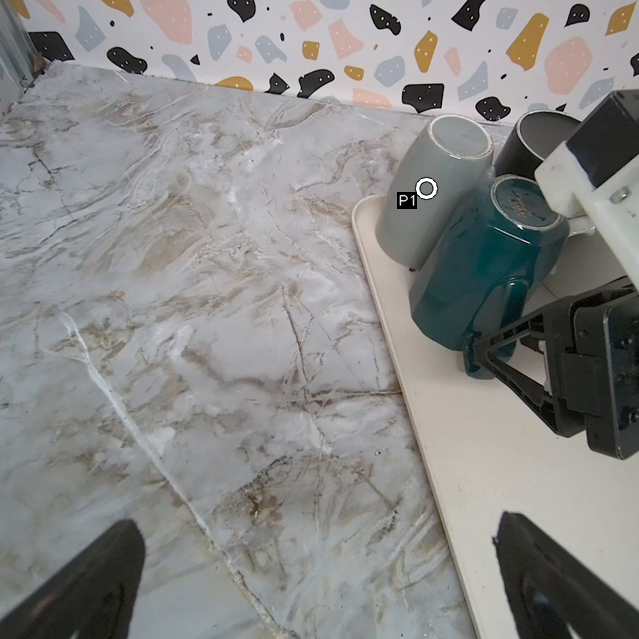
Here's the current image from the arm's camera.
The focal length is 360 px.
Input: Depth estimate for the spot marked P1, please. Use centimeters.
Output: 28.1 centimetres.
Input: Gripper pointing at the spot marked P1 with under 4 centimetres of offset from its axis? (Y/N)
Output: N.
